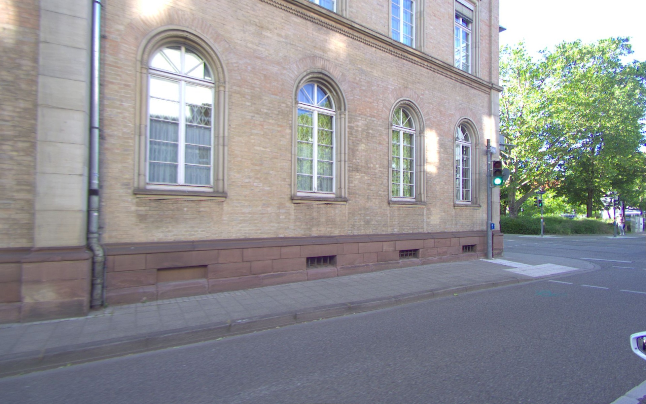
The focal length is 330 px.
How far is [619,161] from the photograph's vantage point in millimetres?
26698

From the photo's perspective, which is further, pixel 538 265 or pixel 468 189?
pixel 468 189

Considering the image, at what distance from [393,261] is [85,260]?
6.73 metres

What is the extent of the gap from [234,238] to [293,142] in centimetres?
240

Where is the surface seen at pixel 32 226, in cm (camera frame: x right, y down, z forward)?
(-400, 29, 452)

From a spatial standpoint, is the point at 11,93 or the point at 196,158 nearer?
the point at 11,93

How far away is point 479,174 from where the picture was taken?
11.7 m

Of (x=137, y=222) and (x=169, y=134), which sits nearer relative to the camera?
(x=137, y=222)

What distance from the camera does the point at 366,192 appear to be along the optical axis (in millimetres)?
8509

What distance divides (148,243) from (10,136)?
226cm

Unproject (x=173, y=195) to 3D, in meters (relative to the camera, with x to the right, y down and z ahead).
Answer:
(-2.67, -0.15, 5.82)

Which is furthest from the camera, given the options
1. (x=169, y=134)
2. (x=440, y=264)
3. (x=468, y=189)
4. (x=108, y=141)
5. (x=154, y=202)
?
(x=468, y=189)

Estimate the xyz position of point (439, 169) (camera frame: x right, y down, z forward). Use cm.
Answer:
(357, -104, 1036)

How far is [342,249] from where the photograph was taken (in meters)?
7.86

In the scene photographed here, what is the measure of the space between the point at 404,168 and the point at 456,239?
2956 mm

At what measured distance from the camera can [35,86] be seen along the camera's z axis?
4.56 meters

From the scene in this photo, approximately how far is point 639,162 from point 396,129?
37.6 meters

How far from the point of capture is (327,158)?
8.25m

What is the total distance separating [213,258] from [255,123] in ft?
8.86

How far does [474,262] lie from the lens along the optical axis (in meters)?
10.1

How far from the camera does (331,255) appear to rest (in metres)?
7.85

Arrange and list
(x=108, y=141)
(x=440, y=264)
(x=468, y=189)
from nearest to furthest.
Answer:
(x=108, y=141), (x=440, y=264), (x=468, y=189)

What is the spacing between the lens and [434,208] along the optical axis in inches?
400
